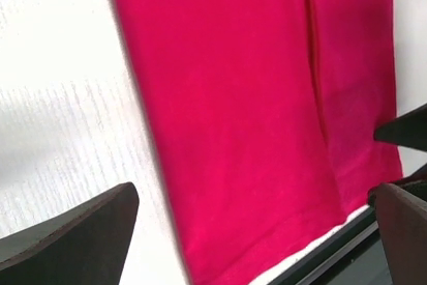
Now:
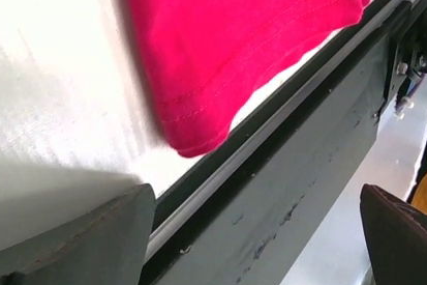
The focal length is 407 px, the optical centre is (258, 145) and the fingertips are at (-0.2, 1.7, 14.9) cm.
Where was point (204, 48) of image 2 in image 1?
[220, 253]
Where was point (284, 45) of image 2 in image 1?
[286, 241]
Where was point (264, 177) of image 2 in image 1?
out of view
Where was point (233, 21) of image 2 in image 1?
[242, 235]
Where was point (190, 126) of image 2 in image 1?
out of view
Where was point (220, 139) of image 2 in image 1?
out of view
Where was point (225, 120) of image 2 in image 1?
out of view
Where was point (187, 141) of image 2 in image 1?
out of view
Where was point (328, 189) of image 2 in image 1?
out of view
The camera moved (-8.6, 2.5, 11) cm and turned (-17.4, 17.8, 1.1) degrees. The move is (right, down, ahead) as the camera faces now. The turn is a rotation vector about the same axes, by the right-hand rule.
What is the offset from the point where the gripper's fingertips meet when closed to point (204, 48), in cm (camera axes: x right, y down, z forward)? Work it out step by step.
Match in image 1: (220, 253)
Lens distortion: small
Corrected for the turn = (220, 253) rotated by (17.4, -17.8, -1.1) degrees = (88, 131)
Shift in x = 88 − 204 = -116 px
Pixels from centre = 88 − 258 = -170 px
Depth = (focal length × move right − pixels from centre × move ahead) ÷ shift = (407 × (-8.6) − (-170) × 11) ÷ (-116) = (-3500.2 − (-1870)) ÷ (-116) = -1630.2 ÷ (-116) = 14.1 cm
Right of the camera = (x − centre x) × depth ÷ focal length = (204 − 258) × 14.1 ÷ 407 = -1.9 cm
Down from the camera = (y − centre y) × depth ÷ focal length = (48 − 145) × 14.1 ÷ 407 = -3.4 cm
Offset = (right, down, depth) − fingertips = (-1.9, -3.4, 14.1) − (-0.2, 1.7, 14.9) = (-1.7, -5.1, -0.8) cm
Would the fingertips close on that exact spot? no
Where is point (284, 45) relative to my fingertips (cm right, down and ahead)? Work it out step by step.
Match in image 1: (286, 241)
Lens distortion: small
Corrected for the turn = (286, 241) rotated by (17.4, -17.8, -1.1) degrees = (158, 116)
Shift in x = 158 − 284 = -126 px
Pixels from centre = 158 − 258 = -100 px
Depth = (focal length × move right − pixels from centre × move ahead) ÷ shift = (407 × (-8.6) − (-100) × 11) ÷ (-126) = (-3500.2 − (-1100)) ÷ (-126) = -2400.2 ÷ (-126) = 19.0 cm
Right of the camera = (x − centre x) × depth ÷ focal length = (284 − 258) × 19.0 ÷ 407 = 1.2 cm
Down from the camera = (y − centre y) × depth ÷ focal length = (45 − 145) × 19.0 ÷ 407 = -4.7 cm
Offset = (right, down, depth) − fingertips = (1.2, -4.7, 19.0) − (-0.2, 1.7, 14.9) = (1.4, -6.4, 4.1) cm
Would the fingertips close on that exact spot? no
